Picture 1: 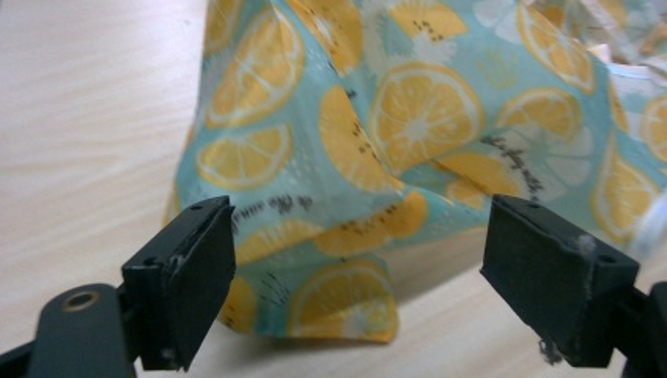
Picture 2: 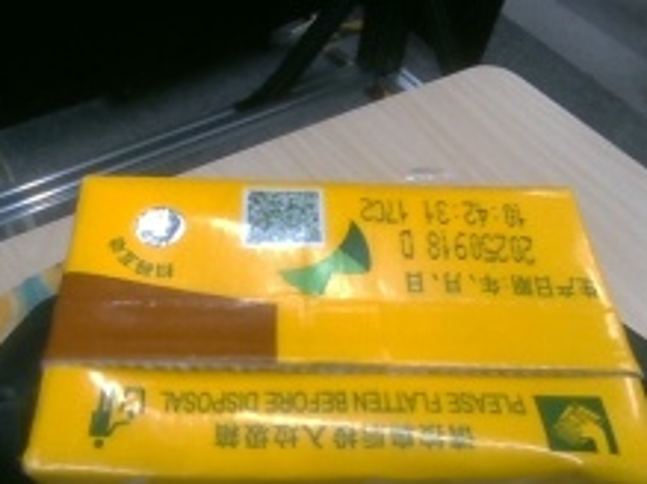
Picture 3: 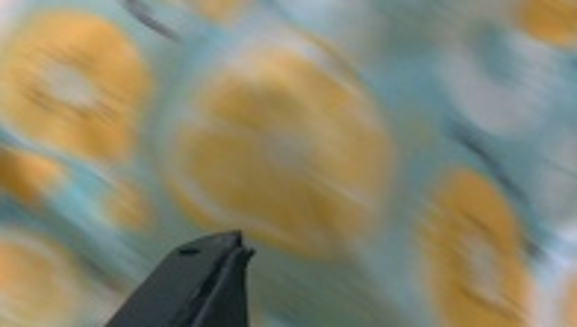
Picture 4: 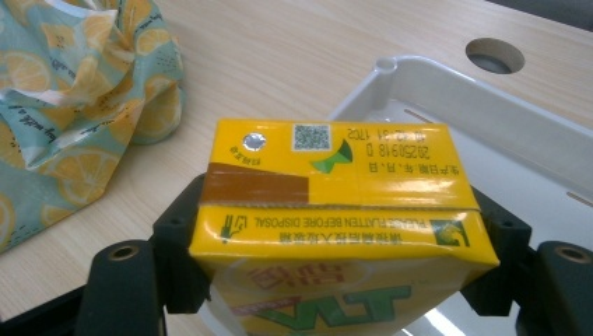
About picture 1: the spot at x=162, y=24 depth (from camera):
30.6 centimetres.
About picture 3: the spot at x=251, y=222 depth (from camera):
16.9 centimetres.
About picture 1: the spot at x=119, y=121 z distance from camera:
22.2 centimetres.
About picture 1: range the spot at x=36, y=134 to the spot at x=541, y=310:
27.7 centimetres.
